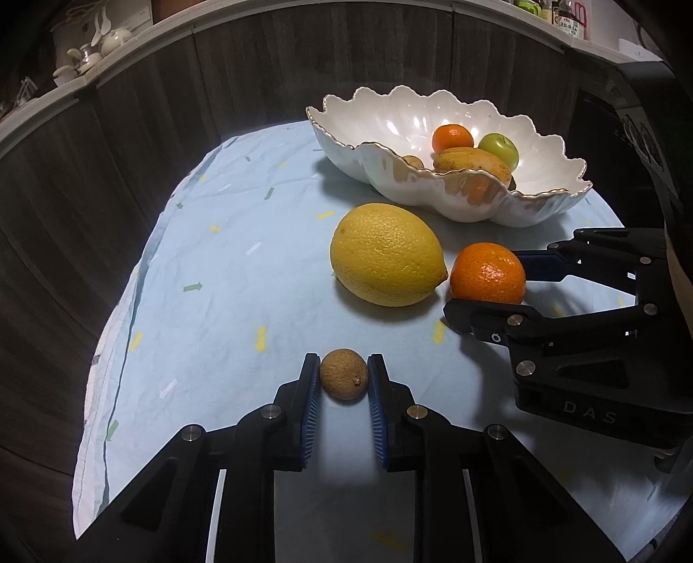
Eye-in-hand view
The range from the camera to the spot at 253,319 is 6 in.
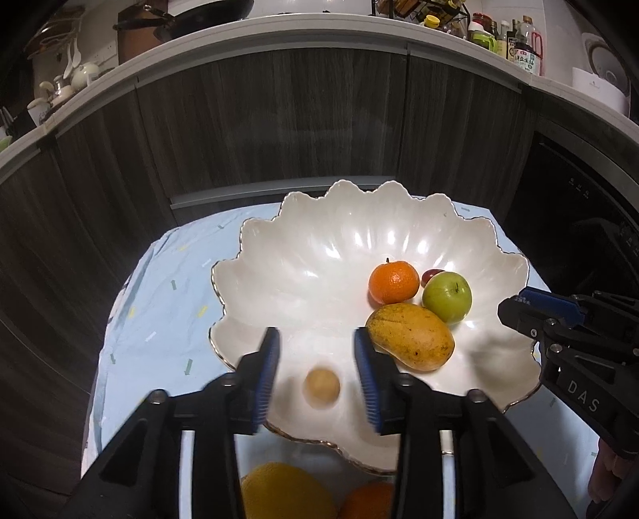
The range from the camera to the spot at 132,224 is 22 in.
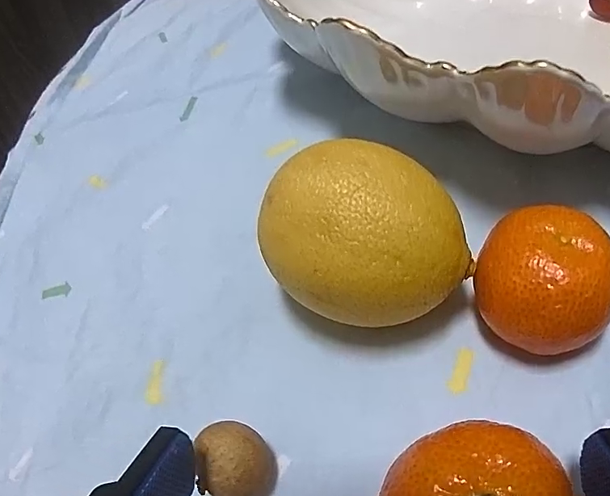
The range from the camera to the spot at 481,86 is 5 in.
